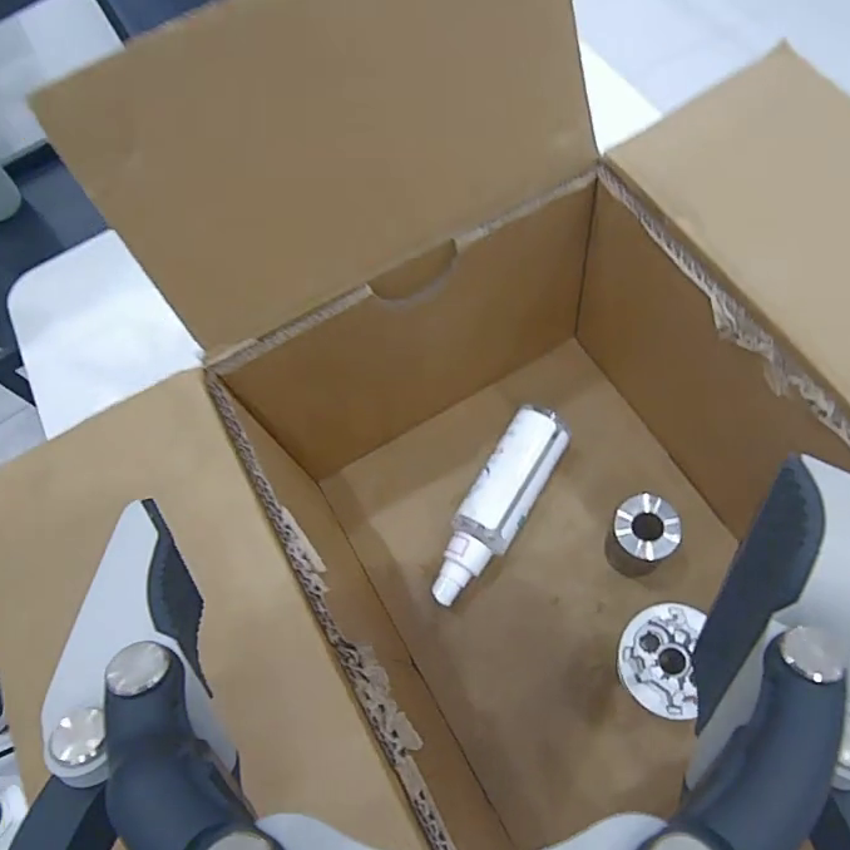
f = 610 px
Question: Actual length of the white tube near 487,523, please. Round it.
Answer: close to 13 centimetres

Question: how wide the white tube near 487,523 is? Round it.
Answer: 4 centimetres

